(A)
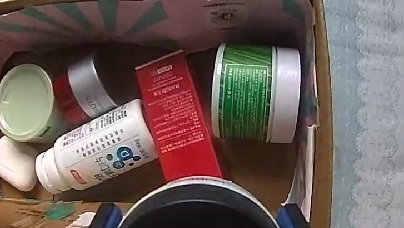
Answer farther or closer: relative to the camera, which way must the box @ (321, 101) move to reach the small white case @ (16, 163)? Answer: Farther.
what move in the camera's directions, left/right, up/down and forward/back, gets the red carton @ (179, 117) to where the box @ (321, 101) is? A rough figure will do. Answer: 8 cm to the right, then 1 cm up, then 7 cm back.
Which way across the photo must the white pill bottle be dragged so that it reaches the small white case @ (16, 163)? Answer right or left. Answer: Left.
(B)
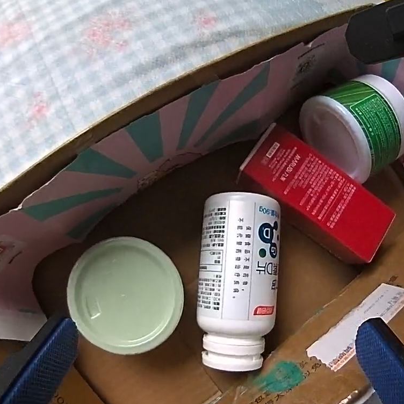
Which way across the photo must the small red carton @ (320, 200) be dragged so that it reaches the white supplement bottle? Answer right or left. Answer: Left.
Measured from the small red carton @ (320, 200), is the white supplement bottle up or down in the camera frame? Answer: Down.
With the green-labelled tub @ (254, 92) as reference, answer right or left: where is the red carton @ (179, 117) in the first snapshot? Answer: Left.
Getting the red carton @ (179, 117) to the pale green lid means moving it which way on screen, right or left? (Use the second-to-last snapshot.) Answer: Left.
